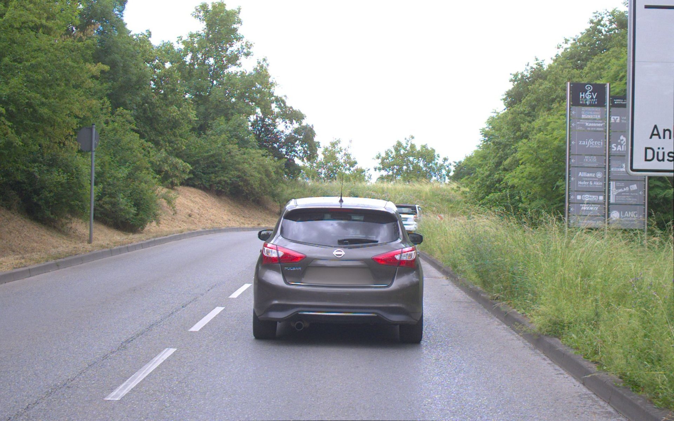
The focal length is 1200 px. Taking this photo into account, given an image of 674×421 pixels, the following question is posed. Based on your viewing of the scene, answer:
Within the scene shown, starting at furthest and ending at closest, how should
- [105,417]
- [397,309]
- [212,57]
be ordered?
[212,57] > [397,309] > [105,417]

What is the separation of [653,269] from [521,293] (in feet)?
6.61

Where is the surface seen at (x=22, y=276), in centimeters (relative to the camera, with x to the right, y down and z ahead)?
(-496, 111, 1913)

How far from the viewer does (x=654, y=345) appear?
346 inches

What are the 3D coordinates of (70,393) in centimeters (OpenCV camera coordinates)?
(-203, 142, 922)

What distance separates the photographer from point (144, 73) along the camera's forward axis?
148ft

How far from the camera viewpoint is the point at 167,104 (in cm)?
4804

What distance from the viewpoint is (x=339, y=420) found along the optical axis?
833 centimetres

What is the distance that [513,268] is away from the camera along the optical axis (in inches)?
629

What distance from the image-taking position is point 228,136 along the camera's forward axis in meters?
60.5

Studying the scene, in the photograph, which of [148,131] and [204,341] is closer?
[204,341]

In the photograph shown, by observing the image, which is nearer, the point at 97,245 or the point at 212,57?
the point at 97,245

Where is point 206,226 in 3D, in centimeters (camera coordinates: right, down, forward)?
(-477, 76, 4483)

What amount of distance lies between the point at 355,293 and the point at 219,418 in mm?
3558

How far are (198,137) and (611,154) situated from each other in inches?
1590

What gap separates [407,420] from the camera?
8.38 m

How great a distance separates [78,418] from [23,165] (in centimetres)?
1727

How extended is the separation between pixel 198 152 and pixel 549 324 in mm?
48055

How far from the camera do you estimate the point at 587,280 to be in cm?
1380

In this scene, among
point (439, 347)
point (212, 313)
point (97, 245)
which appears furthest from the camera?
point (97, 245)

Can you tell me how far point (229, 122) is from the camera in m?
62.9

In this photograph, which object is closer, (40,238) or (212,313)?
(212,313)

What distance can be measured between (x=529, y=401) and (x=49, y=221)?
76.5 feet
